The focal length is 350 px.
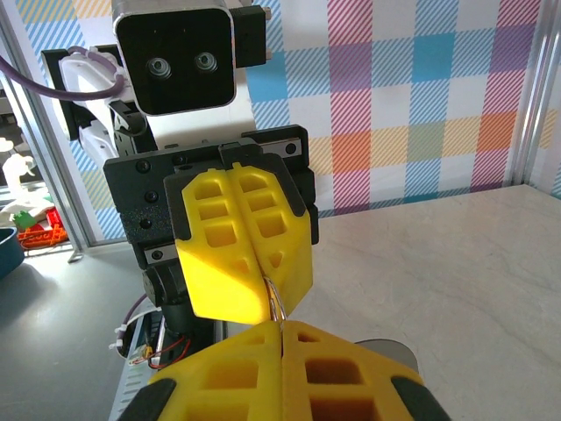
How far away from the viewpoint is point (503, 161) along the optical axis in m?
0.828

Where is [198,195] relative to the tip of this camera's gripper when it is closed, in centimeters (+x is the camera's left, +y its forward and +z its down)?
(3.2, 4.4, -4.2)

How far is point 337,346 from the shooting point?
0.246 ft

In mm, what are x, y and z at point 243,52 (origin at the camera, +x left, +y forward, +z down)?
(15, 151, -70)

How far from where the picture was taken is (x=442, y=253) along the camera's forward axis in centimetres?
58.9

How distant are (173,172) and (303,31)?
1.894 feet

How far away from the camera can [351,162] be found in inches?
30.18

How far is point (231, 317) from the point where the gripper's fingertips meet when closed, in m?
0.027

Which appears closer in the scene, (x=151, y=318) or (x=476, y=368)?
(x=476, y=368)

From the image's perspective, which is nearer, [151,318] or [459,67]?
[151,318]

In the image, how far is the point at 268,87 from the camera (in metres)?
0.669

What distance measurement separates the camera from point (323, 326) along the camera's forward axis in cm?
46.9

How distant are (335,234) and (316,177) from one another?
0.152 meters

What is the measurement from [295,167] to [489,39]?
734 mm

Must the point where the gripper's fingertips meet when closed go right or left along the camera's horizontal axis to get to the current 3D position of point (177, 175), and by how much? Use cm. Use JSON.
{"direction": "left", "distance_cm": 4.4}

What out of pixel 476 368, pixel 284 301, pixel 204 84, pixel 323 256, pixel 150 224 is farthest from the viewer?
pixel 323 256

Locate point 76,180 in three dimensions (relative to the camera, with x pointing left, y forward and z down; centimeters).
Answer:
(40.1, 68.8, -6.3)

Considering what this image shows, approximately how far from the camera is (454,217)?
2.260 ft

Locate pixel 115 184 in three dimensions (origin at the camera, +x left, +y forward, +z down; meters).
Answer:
(0.072, 0.154, -0.012)

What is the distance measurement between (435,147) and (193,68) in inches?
30.06

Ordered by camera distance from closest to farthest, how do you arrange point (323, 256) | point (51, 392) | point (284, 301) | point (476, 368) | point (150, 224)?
point (284, 301) < point (150, 224) < point (476, 368) < point (51, 392) < point (323, 256)

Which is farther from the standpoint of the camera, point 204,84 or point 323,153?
point 323,153

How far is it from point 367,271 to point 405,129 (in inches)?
14.20

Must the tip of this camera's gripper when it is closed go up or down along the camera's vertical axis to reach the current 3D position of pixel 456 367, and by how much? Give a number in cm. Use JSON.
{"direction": "down", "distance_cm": 14.4}

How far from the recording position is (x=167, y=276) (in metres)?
0.386

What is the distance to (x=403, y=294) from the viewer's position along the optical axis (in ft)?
1.672

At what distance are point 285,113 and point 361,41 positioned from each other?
0.198m
